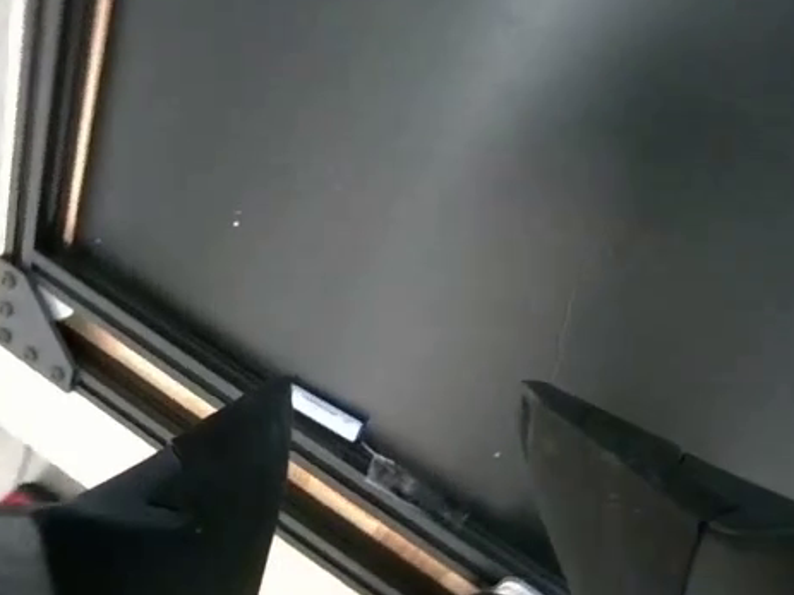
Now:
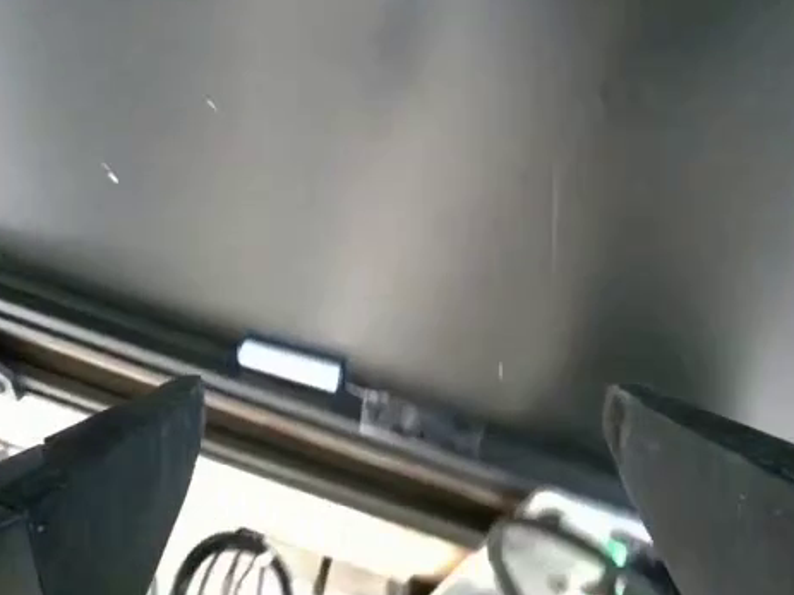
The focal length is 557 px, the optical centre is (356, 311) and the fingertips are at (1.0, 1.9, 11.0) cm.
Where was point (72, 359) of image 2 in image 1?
[130, 366]
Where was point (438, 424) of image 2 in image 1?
[431, 495]
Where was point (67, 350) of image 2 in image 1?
[131, 357]
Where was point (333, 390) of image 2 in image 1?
[351, 440]
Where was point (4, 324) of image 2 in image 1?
[91, 320]
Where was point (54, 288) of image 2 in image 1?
[145, 302]
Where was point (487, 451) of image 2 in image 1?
[469, 532]
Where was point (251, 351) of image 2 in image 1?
[293, 391]
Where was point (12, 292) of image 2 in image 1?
[112, 296]
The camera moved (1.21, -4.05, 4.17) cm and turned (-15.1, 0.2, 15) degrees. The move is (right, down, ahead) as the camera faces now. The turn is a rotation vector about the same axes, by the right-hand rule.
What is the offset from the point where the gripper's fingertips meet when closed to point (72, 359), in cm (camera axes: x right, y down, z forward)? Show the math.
In image 1: (130, 366)
Lens distortion: small
With the camera's turn undone = (130, 366) rotated by (15.1, -0.2, -15) degrees = (132, 277)
Disparity in y = 277 − 359 = -82 px
Pixels from centre = 277 − 311 = -34 px
Depth = (focal length × move down − pixels from centre × move ahead) ÷ disparity = (557 × (-4.05) − (-34) × 4.17) ÷ (-82) = (-2255.85 − (-141.78)) ÷ (-82) = -2114.07 ÷ (-82) = 25.8 cm
Right of the camera = (x − centre x) × depth ÷ focal length = (72 − 356) × 25.8 ÷ 557 = -13.2 cm
Down from the camera = (y − centre y) × depth ÷ focal length = (359 − 311) × 25.8 ÷ 557 = 2.2 cm
Offset = (right, down, depth) − fingertips = (-13.2, 2.2, 25.8) − (1.0, 1.9, 11.0) = (-14.2, 0.3, 14.8) cm
Between the fingers? no
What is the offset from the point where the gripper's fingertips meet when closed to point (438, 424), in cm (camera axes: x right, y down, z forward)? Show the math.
In image 1: (431, 495)
Lens distortion: small
With the camera's turn undone = (431, 495) rotated by (15.1, -0.2, -15) degrees = (450, 320)
Disparity in y = 320 − 424 = -104 px
Pixels from centre = 320 − 311 = 9 px
Depth = (focal length × move down − pixels from centre × move ahead) ÷ disparity = (557 × (-4.05) − 9 × 4.17) ÷ (-104) = (-2255.85 − 37.53) ÷ (-104) = -2293.38 ÷ (-104) = 22.1 cm
Right of the camera = (x − centre x) × depth ÷ focal length = (438 − 356) × 22.1 ÷ 557 = 3.3 cm
Down from the camera = (y − centre y) × depth ÷ focal length = (424 − 311) × 22.1 ÷ 557 = 4.5 cm
Offset = (right, down, depth) − fingertips = (3.3, 4.5, 22.1) − (1.0, 1.9, 11.0) = (2.3, 2.6, 11.1) cm
Between the fingers? no
